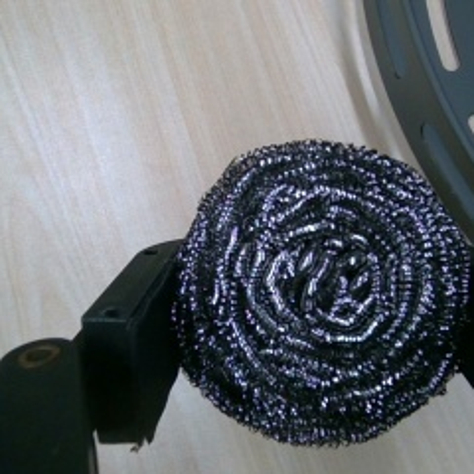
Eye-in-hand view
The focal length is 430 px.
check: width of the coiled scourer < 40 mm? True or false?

False

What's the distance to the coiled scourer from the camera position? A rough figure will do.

79 mm

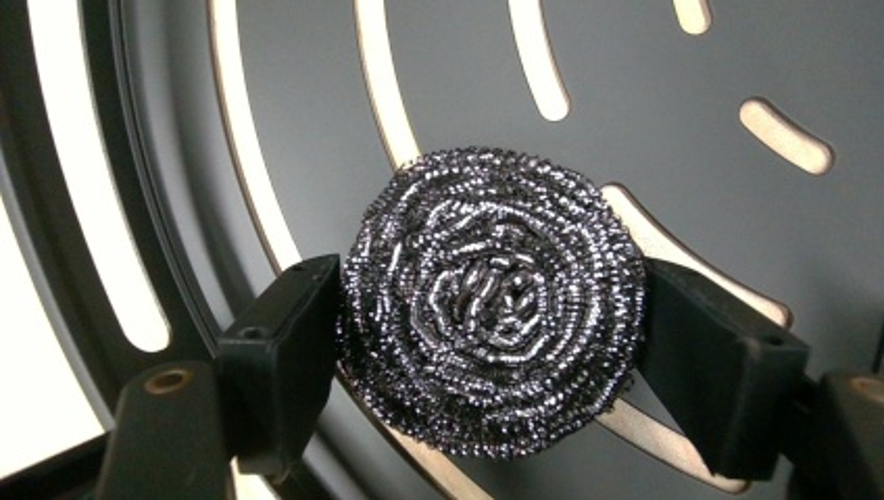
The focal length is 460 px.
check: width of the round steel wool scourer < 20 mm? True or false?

False

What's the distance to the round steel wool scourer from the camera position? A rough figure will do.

80 mm

